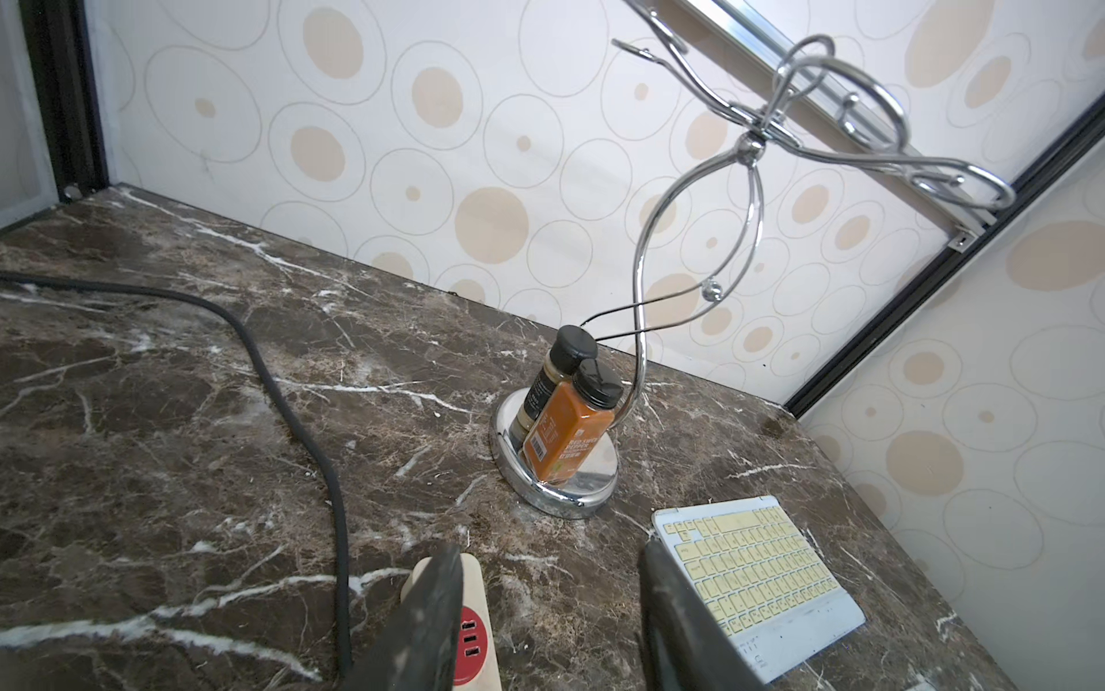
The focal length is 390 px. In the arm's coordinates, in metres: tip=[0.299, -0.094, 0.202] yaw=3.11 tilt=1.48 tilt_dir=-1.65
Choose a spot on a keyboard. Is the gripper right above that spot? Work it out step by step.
Keyboard: at (773, 596)
Spot straight below the gripper: below the image
Error right in the image: about 0.353 m
Error up in the image: about 0.151 m
Image right, in the arm's axes = (cos(yaw), sin(yaw)) = (cos(3.11), sin(3.11)) = (-1.000, 0.032)
Image up, in the arm's axes = (-sin(yaw), cos(yaw)) = (-0.032, -1.000)
Move = error right * image right + error up * image up = 0.353 * (-1.000, 0.032) + 0.151 * (-0.032, -1.000) = (-0.358, -0.140) m
Goal = tip + move = (0.299, -0.094) + (-0.358, -0.140) = (-0.059, -0.234) m
Distance to move = sqrt((-0.358)^2 + (-0.140)^2) = 0.384 m
Lined up (within 0.02 m)? 0.384 >= 0.02, so no
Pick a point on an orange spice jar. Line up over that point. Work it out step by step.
Orange spice jar: at (577, 416)
Spot straight below the gripper: below the image
Error right in the image: about 0.072 m
Error up in the image: about 0.177 m
Image right, in the arm's axes = (cos(yaw), sin(yaw)) = (cos(3.11), sin(3.11)) = (-1.000, 0.032)
Image up, in the arm's axes = (-sin(yaw), cos(yaw)) = (-0.032, -1.000)
Move = error right * image right + error up * image up = 0.072 * (-1.000, 0.032) + 0.177 * (-0.032, -1.000) = (-0.078, -0.175) m
Goal = tip + move = (0.299, -0.094) + (-0.078, -0.175) = (0.221, -0.269) m
Distance to move = sqrt((-0.078)^2 + (-0.175)^2) = 0.192 m
Lined up already (within 0.02 m)? 0.192 >= 0.02, so no
